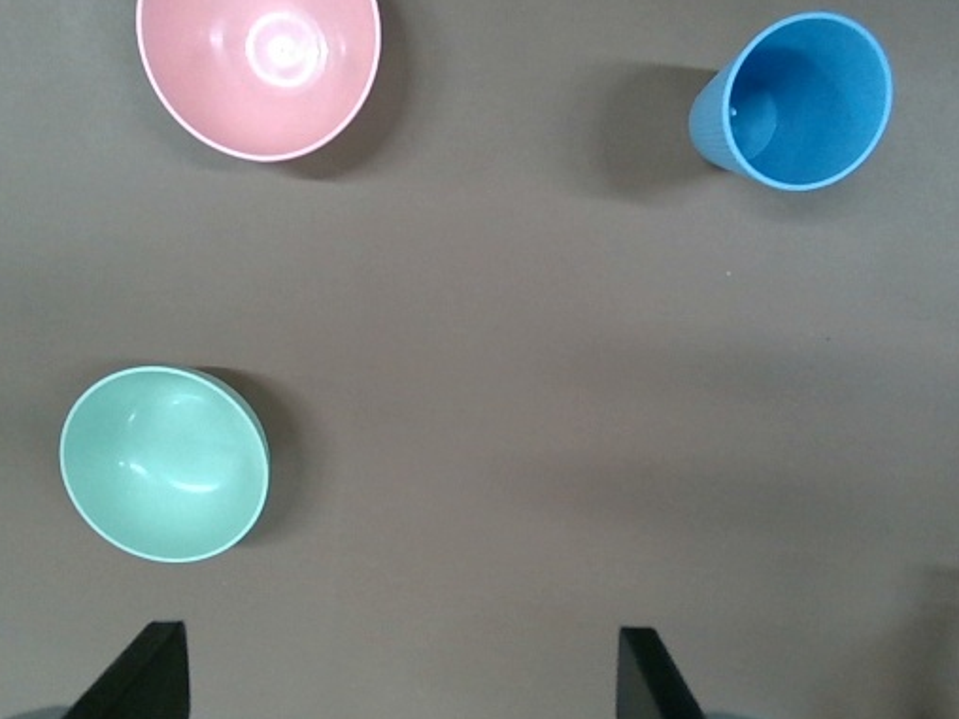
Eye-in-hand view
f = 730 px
> Relative to the gripper, which way, left or right in the camera view, is the blue cup at column 795, row 114's sideways misalignment?
Right.
> Gust hitting the green bowl at column 161, row 448 on its centre-facing side: would it move right or left in the photo?
Left.
> If this image is rotated 90 degrees clockwise, would the blue cup at column 795, row 114 end up above or below the gripper?
Below.
> When adding a border on one side to centre the green bowl at column 161, row 448, which side gets the border, left or right?
Left.
